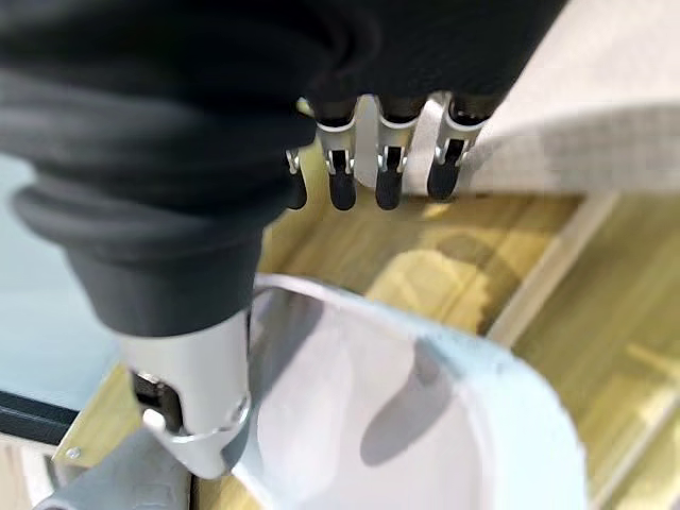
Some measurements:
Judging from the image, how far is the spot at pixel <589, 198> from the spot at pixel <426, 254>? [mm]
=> Close to 76 mm.
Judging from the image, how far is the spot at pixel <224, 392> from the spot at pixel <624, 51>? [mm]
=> Close to 185 mm.
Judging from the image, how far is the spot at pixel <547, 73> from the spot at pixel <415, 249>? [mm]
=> Close to 101 mm.
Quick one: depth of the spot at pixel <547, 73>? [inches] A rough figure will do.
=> Looks like 6 in.
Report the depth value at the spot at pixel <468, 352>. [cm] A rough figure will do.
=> Somewhere near 8 cm.
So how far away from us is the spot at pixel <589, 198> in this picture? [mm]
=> 137 mm from the camera.
